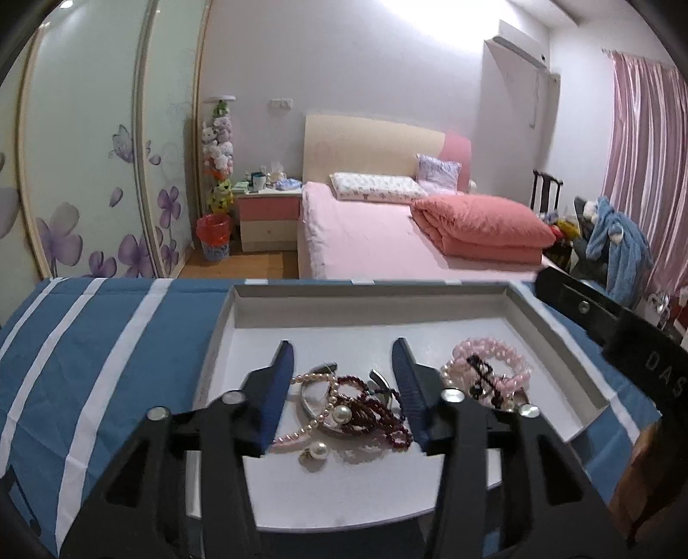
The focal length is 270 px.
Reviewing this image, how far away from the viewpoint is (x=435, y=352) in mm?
235

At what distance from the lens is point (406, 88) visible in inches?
68.30

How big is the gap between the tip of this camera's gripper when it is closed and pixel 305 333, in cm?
11.8

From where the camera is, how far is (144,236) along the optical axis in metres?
1.143

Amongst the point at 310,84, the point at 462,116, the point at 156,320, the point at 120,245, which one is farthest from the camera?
the point at 462,116

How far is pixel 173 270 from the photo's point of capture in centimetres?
151.4

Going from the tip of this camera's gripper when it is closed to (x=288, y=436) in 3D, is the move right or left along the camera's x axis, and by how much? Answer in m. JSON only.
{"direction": "left", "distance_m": 0.036}

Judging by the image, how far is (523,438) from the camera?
51mm

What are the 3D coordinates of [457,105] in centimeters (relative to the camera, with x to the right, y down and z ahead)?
(102.6, -156.1, 184.6)

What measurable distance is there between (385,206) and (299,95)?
1.114 metres

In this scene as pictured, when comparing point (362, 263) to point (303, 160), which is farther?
point (303, 160)

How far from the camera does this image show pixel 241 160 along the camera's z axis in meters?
1.840

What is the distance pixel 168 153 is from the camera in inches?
49.88

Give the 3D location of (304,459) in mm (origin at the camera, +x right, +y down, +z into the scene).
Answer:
(-25, 116, 142)

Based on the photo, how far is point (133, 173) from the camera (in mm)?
949

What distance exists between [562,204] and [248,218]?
3.005 meters

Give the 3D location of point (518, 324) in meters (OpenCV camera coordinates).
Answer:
(0.212, 0.055, 0.268)

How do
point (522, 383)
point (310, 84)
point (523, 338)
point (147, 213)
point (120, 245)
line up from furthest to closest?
point (310, 84)
point (147, 213)
point (120, 245)
point (523, 338)
point (522, 383)

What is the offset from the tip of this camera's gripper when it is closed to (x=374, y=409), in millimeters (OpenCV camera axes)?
(22, 54, 35)

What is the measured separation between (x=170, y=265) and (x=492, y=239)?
1.854 m

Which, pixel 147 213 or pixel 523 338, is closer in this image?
pixel 523 338

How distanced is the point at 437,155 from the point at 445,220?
1.192 meters

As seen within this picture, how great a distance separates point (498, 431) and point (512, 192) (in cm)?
309.6

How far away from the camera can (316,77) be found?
5.253 feet

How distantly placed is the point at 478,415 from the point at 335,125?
2.112 metres

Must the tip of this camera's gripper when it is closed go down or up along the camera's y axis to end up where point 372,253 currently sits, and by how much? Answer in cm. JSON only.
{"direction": "up", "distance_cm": 14.3}

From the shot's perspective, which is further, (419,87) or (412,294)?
(419,87)
